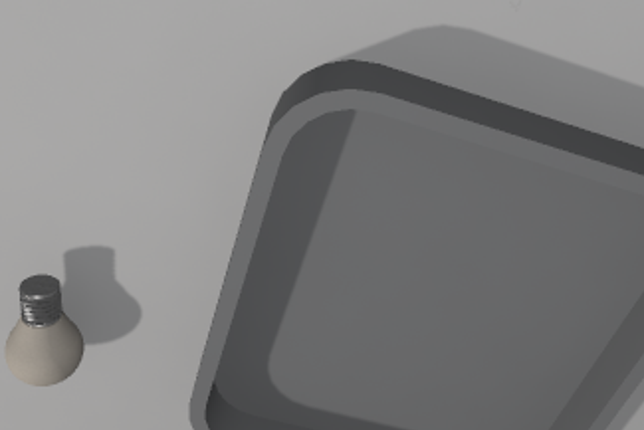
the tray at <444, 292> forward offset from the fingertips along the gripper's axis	112 mm
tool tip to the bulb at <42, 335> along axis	99 mm
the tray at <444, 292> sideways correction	30 mm right
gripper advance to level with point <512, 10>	115 mm
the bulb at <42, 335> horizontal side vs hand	left
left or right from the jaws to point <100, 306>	left
